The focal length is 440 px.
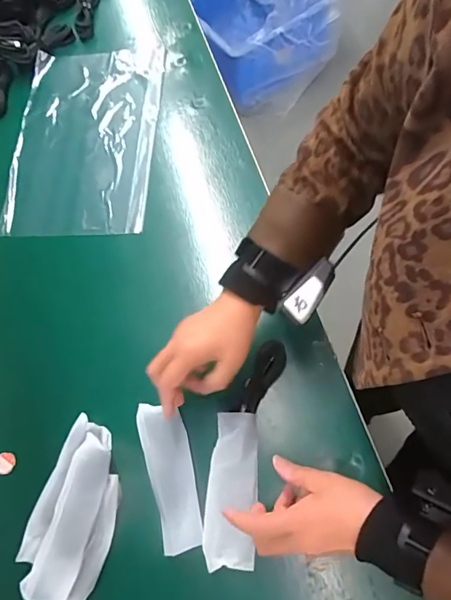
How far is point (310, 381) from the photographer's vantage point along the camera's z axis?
51.4cm

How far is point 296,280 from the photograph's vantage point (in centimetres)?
43.5

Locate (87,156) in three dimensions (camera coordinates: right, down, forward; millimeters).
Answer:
(-210, -218, 682)

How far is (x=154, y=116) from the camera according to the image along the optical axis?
696mm

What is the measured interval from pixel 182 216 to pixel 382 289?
0.41 meters

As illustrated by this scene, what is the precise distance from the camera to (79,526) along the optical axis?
45.1 centimetres

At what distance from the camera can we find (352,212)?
420mm

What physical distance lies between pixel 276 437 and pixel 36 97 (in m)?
0.67

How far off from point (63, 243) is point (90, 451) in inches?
11.73

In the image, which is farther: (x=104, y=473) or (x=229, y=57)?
(x=229, y=57)

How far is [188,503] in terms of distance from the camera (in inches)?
17.94

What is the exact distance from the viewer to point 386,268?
25.3 centimetres

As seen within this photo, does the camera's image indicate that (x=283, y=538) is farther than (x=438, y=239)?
Yes

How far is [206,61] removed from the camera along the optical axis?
2.424 feet

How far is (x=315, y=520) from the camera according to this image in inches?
14.98

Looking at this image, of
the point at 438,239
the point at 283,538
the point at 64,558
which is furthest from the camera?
the point at 64,558

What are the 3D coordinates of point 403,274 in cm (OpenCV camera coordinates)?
(9.7, -1.4, 23.9)

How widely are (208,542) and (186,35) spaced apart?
760 millimetres

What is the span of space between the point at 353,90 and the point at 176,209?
31.3 cm

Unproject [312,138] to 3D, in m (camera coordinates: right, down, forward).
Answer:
(0.080, -0.147, 0.407)

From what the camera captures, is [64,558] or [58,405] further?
[58,405]

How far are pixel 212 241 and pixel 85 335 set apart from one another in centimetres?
24.2

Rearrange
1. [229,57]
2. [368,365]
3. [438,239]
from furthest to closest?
[229,57] → [368,365] → [438,239]
